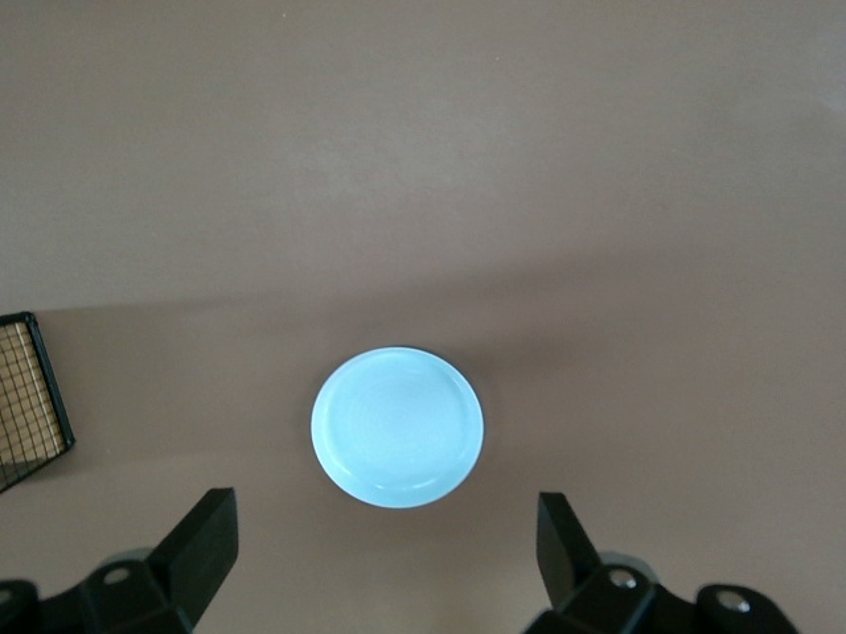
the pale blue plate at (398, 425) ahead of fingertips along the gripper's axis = 39 cm.
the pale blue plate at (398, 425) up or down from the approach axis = Down.
